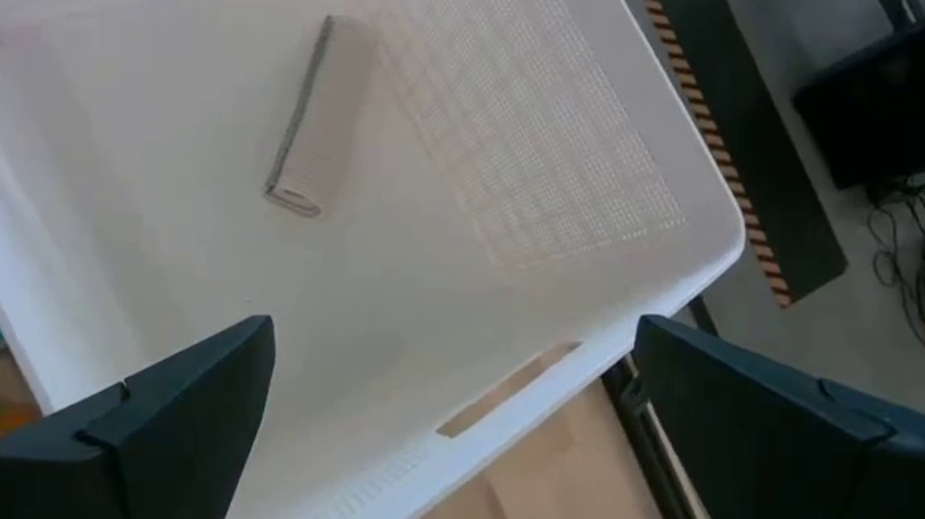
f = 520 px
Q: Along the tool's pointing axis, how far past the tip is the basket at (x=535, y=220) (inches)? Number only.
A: 10.6
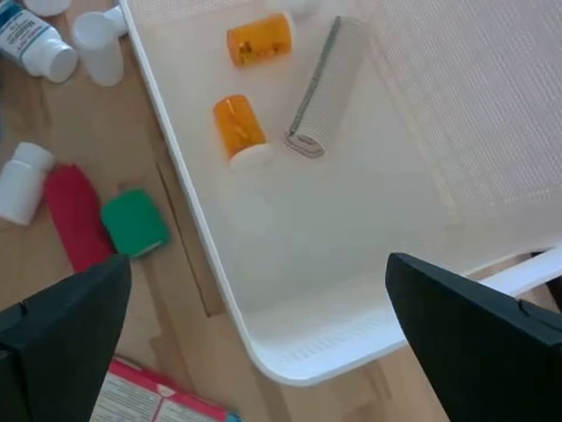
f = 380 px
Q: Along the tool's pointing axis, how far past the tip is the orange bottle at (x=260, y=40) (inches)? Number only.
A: 13.7
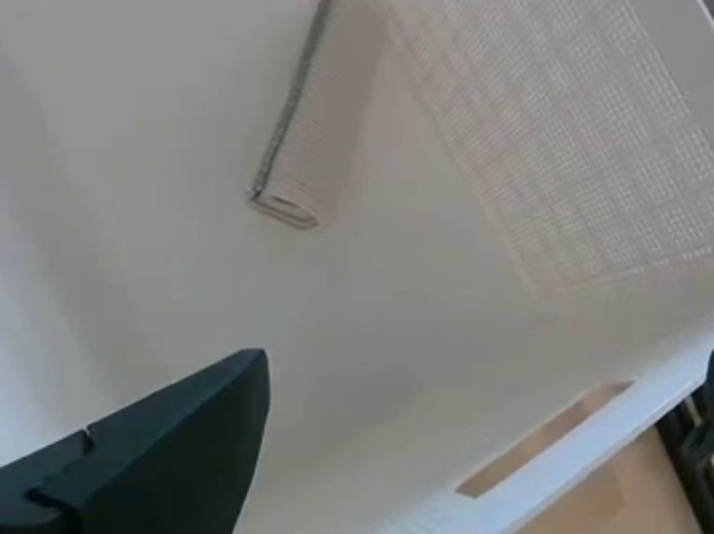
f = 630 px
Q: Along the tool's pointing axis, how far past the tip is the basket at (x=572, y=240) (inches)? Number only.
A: 10.8
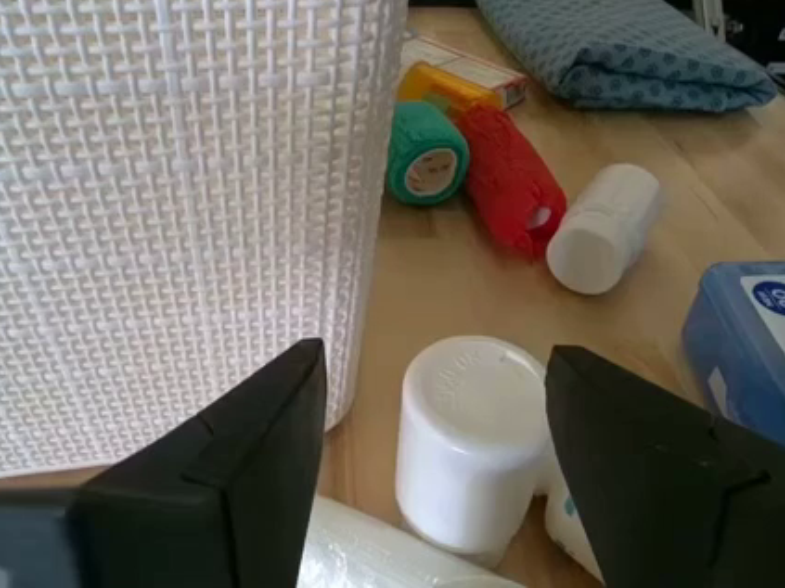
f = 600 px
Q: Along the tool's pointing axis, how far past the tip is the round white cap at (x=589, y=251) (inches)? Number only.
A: 6.8
